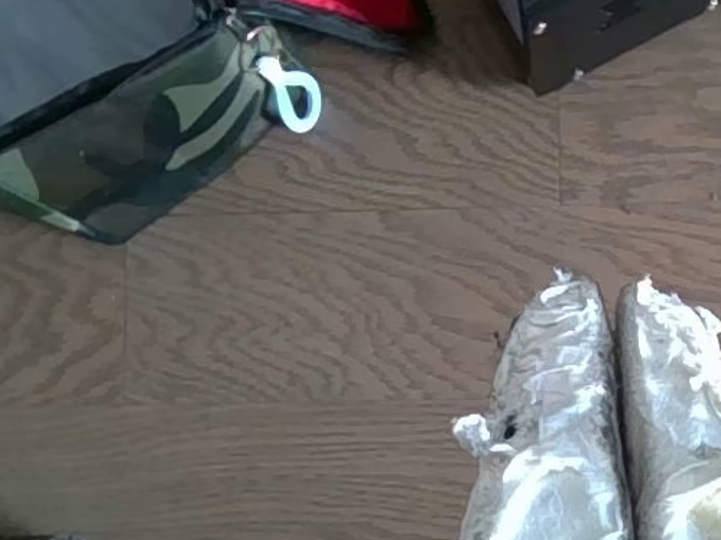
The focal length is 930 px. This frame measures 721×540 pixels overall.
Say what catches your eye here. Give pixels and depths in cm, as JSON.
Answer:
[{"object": "bag", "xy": [20, 32], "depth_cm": 73.2}]

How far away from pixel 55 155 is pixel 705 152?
401mm

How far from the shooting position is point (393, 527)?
24.16 inches

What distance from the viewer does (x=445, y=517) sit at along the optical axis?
0.607m

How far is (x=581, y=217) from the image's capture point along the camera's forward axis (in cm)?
62.6

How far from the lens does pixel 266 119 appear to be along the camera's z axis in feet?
2.111

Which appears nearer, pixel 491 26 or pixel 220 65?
pixel 220 65

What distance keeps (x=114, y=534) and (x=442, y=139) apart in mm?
350

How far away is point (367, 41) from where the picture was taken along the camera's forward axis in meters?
0.637

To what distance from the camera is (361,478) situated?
2.049 feet

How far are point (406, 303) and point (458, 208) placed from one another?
0.244 feet

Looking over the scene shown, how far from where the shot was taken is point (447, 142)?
65.8cm

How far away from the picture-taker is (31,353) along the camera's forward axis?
69.5 centimetres

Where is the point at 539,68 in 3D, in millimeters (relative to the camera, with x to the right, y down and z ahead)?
(112, -125, 591)

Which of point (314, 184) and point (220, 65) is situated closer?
point (220, 65)

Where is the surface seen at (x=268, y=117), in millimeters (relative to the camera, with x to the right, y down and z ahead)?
(-58, -97, 642)

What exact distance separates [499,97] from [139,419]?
1.087ft
